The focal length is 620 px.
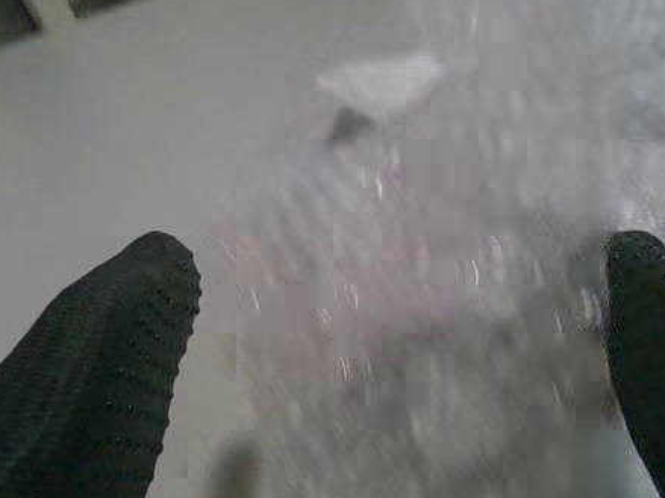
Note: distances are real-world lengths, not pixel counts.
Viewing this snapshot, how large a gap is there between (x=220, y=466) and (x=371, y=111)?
14.7 cm

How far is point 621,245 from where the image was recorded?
0.10 m

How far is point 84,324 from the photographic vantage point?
0.237 ft

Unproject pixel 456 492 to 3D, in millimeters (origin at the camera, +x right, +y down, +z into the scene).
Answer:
(21, 41, 106)

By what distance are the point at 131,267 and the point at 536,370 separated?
64mm

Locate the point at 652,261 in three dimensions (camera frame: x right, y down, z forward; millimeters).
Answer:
(45, 2, 87)

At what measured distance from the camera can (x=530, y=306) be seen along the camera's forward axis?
4.04 inches

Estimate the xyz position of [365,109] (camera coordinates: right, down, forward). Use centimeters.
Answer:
(1.4, -5.6, 24.5)

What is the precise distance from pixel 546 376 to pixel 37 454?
0.07 m

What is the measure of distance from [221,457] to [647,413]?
0.332 feet

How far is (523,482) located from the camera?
0.10 metres

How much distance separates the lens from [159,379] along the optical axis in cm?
8.6

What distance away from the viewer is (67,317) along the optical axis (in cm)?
7.4

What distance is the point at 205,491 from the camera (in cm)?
15.0

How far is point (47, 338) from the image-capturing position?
2.80 inches

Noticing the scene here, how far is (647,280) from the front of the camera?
8.6 cm

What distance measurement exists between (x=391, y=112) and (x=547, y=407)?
0.524ft
